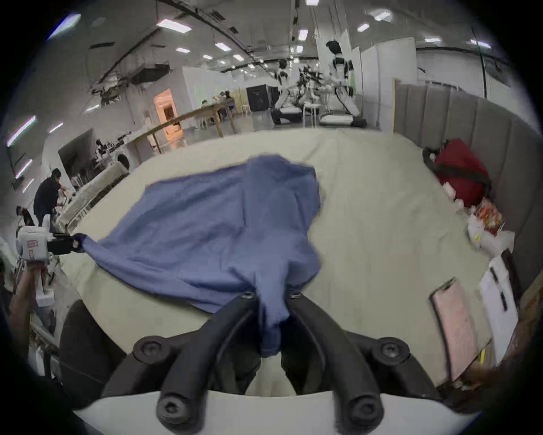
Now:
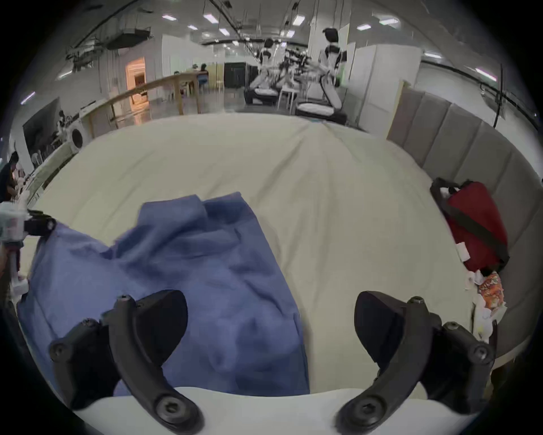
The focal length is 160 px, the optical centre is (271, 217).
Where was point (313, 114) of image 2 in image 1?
[336, 124]
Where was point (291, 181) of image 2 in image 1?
[315, 160]
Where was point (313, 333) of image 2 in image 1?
[329, 206]
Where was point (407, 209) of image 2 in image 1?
[394, 168]
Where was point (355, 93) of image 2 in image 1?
[370, 98]
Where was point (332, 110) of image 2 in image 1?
[351, 117]
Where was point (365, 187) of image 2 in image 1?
[362, 159]
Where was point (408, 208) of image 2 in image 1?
[395, 167]
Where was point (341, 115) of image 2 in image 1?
[362, 121]
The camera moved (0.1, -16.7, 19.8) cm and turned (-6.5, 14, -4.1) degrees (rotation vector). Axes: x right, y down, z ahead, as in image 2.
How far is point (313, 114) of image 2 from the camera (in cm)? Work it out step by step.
In image 1: (336, 124)
Lens distortion: too large to triangulate
Estimated depth: about 173.7 cm
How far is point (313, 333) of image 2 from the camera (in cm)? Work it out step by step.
In image 1: (329, 206)
Lens distortion: too large to triangulate
Estimated depth: about 12.9 cm
